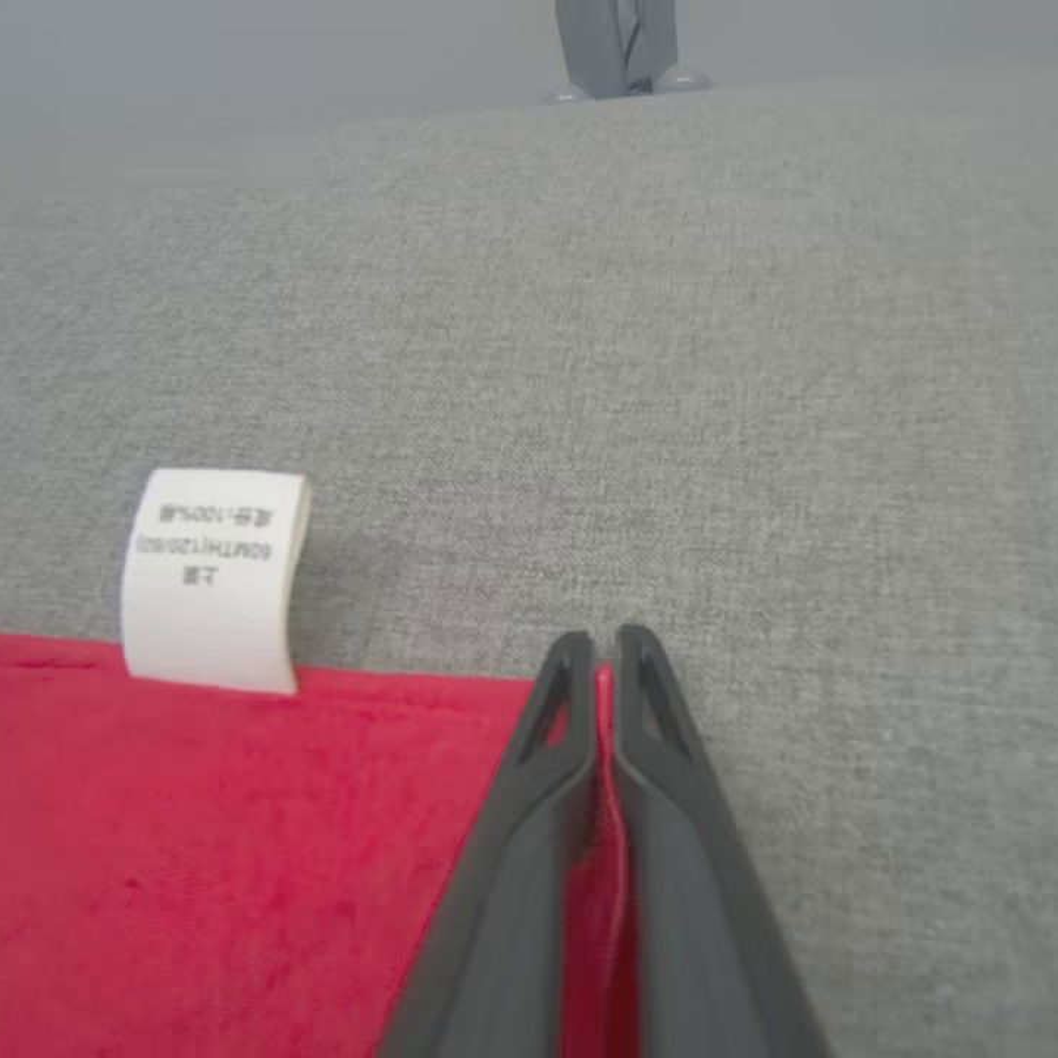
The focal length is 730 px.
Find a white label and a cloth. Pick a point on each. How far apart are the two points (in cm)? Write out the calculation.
White label: at (219, 526), depth ≈ 10.3 cm
Cloth: at (24, 854), depth ≈ 9.6 cm
Difference in the image plane ≈ 5.1 cm
Depth difference = 10.3 − 9.6 = 0.7 cm
Straight-line distance = √(difference in the image plane² + depth difference²) = √(5.1² + 0.7²) = 5.1 cm
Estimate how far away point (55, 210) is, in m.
0.237
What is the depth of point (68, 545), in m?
0.135
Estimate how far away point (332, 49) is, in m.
0.467
